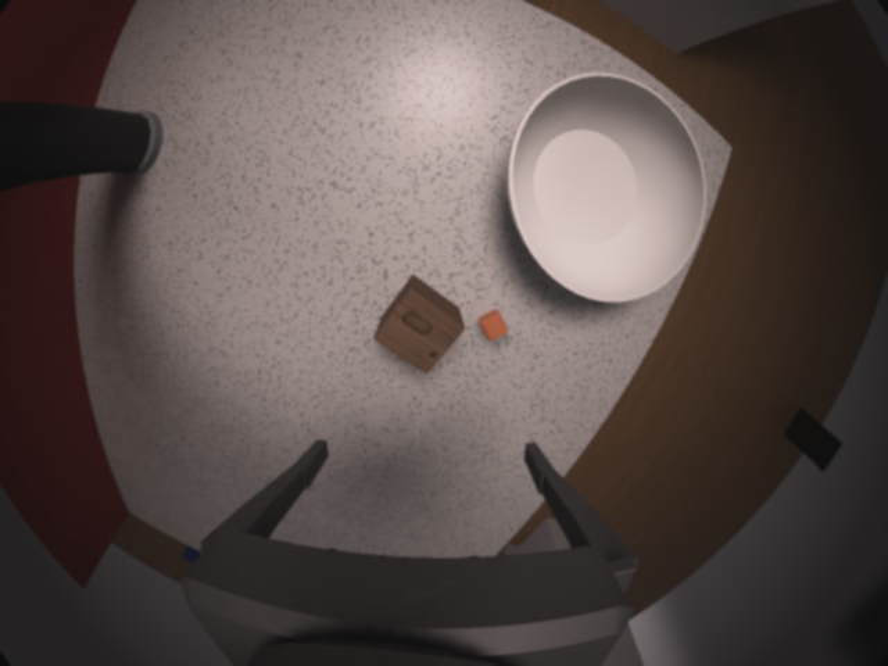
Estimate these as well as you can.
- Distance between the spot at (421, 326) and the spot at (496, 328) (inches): 3.5
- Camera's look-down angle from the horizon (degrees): 67
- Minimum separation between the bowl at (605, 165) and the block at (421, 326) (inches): 3.7
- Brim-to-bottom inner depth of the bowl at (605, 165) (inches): 3.0
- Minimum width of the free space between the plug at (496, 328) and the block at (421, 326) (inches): 1.0
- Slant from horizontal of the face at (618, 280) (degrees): 66
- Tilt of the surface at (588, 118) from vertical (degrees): 46
